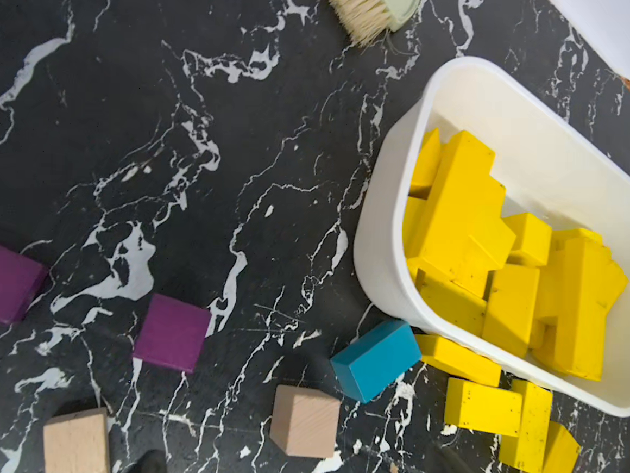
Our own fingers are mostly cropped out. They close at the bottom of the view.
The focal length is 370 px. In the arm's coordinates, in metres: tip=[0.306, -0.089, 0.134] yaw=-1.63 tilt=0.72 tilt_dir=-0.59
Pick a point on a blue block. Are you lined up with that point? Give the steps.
Blue block: at (382, 355)
Spot straight below the gripper: (211, 387)
Offset right in the image ≈ 0.096 m
Offset up in the image ≈ 0.016 m
Image right, in the arm's axes = (cos(yaw), sin(yaw)) = (cos(-1.63), sin(-1.63)) = (-0.059, -0.998)
Image up, in the arm's axes = (-sin(yaw), cos(yaw)) = (0.998, -0.059)
Move = offset right × image right + offset up × image up = 0.096 × (-0.059, -0.998) + 0.016 × (0.998, -0.059) = (0.010, -0.097) m
Goal = tip + move = (0.306, -0.089) + (0.010, -0.097) = (0.316, -0.186) m
Distance to move = √(0.010² + (-0.097)²) = 0.098 m
Lined up (within 0.02 m)? 0.098 ≥ 0.02, so no
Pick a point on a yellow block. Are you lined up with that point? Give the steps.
Yellow block: at (479, 407)
Spot straight below the gripper: (211, 387)
Offset right in the image ≈ 0.186 m
Offset up in the image ≈ -0.023 m
Image right, in the arm's axes = (cos(yaw), sin(yaw)) = (cos(-1.63), sin(-1.63)) = (-0.059, -0.998)
Image up, in the arm's axes = (-sin(yaw), cos(yaw)) = (0.998, -0.059)
Move = offset right × image right + offset up × image up = 0.186 × (-0.059, -0.998) + (-0.023) × (0.998, -0.059) = (-0.034, -0.184) m
Goal = tip + move = (0.306, -0.089) + (-0.034, -0.184) = (0.272, -0.273) m
Distance to move = √((-0.034)² + (-0.184)²) = 0.187 m
Lined up (within 0.02 m)? 0.187 ≥ 0.02, so no
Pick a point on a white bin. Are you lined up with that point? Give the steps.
White bin: at (562, 182)
Spot straight below the gripper: (211, 387)
Offset right in the image ≈ 0.261 m
Offset up in the image ≈ 0.135 m
Image right, in the arm's axes = (cos(yaw), sin(yaw)) = (cos(-1.63), sin(-1.63)) = (-0.059, -0.998)
Image up, in the arm's axes = (-sin(yaw), cos(yaw)) = (0.998, -0.059)
Move = offset right × image right + offset up × image up = 0.261 × (-0.059, -0.998) + 0.135 × (0.998, -0.059) = (0.119, -0.268) m
Goal = tip + move = (0.306, -0.089) + (0.119, -0.268) = (0.425, -0.357) m
Distance to move = √(0.119² + (-0.268)²) = 0.293 m
Lined up (within 0.02 m)? 0.293 ≥ 0.02, so no
